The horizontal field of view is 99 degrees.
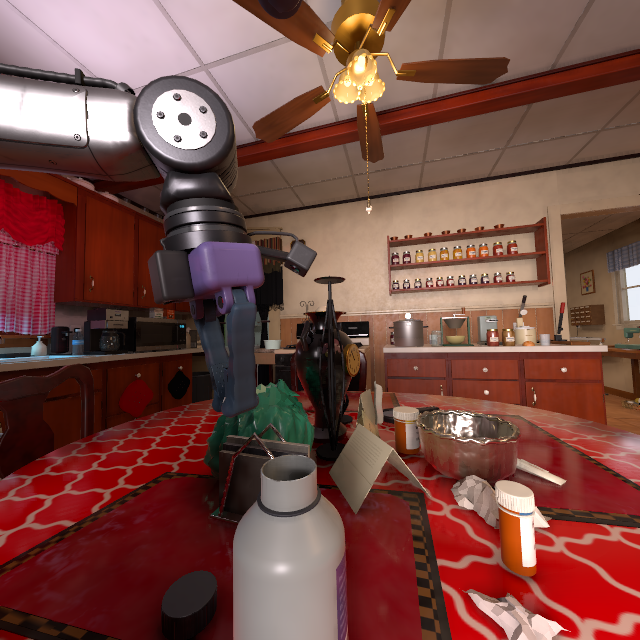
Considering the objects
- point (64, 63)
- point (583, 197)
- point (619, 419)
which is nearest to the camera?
point (64, 63)

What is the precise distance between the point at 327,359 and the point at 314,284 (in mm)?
2397

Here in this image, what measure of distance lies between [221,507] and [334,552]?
28.5cm

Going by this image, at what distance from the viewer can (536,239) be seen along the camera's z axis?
2.395 metres

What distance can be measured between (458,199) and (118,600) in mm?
3164

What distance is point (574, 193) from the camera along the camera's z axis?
2365 millimetres

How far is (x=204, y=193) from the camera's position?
198 mm

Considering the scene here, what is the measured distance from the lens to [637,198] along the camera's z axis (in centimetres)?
223.1

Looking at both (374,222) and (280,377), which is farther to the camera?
(374,222)

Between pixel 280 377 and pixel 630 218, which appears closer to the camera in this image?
pixel 280 377

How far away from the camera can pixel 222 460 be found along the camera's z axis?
405 mm

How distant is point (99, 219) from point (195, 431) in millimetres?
2323

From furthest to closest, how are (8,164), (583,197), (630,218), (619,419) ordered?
(630,218) → (619,419) → (583,197) → (8,164)

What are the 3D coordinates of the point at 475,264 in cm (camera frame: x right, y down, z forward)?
(147.1, -52.5, 255.1)

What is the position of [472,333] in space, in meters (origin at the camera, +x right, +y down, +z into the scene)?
(1.427, 0.126, 2.524)

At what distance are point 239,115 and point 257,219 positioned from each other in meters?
1.465

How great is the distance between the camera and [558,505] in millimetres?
403

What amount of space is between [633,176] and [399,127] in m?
2.150

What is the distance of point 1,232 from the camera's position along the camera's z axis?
5.851 feet

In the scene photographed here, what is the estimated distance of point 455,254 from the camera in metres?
2.469

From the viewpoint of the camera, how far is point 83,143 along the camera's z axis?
18.5 centimetres

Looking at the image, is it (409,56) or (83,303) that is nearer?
(409,56)

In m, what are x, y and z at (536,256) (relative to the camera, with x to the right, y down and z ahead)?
(1.885, -0.553, 2.348)
